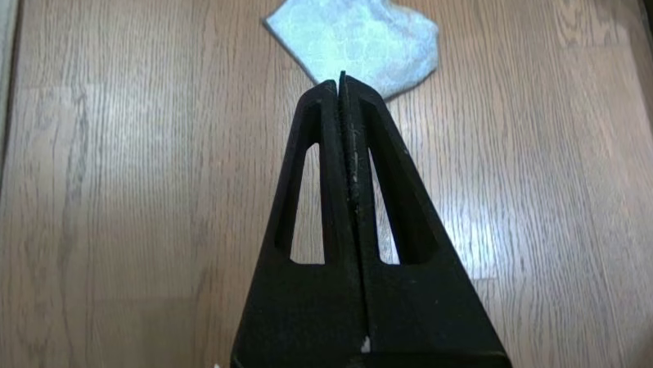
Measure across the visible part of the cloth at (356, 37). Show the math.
Physical span ≈ 15.5 cm
Edges: (314, 81), (391, 2)
Span in the image = √((391 − 314)² + (81 − 2)²) = 110 px
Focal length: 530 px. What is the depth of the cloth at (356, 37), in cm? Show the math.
Distance from the camera = focal length × physical span / span in the image = 530 × 15.5 / 110 = 74.7 cm
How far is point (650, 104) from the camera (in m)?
0.690
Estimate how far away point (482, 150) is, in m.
0.683
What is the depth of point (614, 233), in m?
0.632
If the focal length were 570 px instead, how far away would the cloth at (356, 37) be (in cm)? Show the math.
Distance from the camera = focal length × physical span / span in the image = 570 × 15.5 / 110 = 80.3 cm
